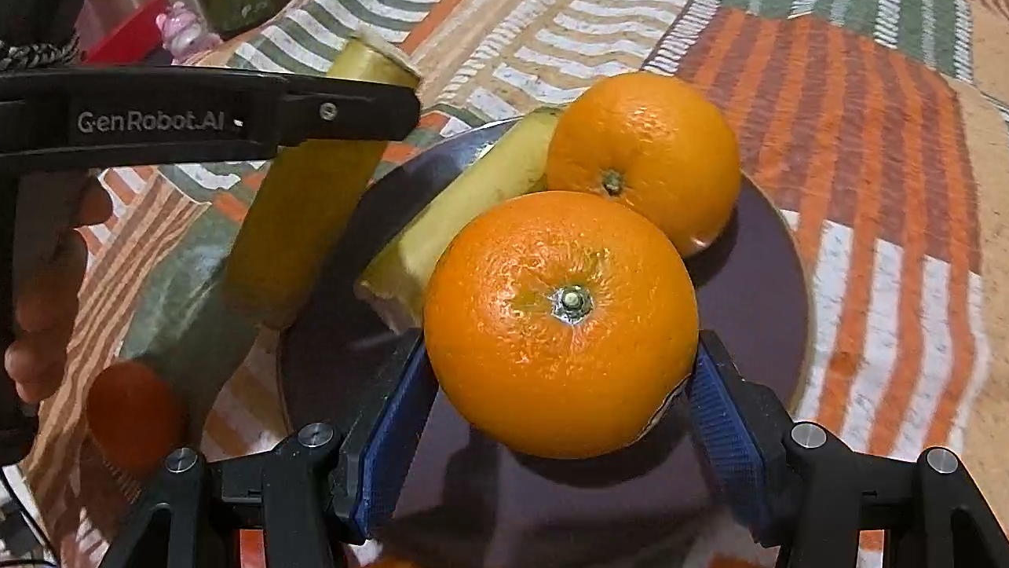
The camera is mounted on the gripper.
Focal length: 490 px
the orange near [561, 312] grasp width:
58mm
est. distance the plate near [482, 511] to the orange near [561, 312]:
78mm
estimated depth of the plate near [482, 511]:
124mm
